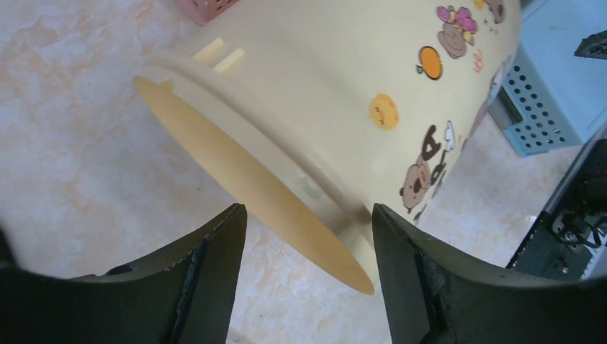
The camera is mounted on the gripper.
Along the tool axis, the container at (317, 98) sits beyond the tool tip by 1.5 in.
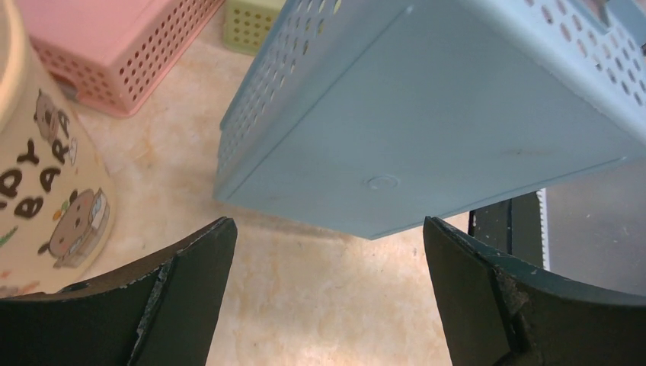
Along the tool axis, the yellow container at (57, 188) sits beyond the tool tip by 2.5 in.
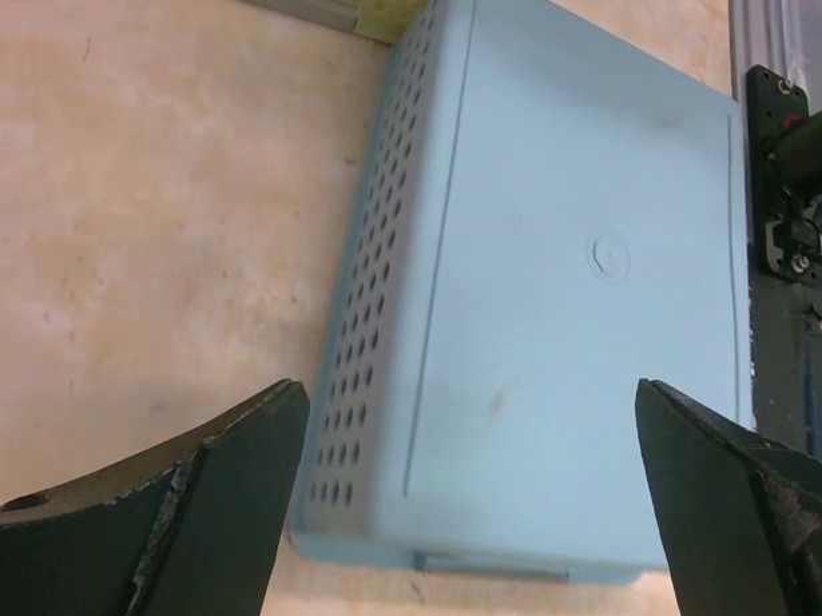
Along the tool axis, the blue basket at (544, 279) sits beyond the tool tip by 3.6 in.
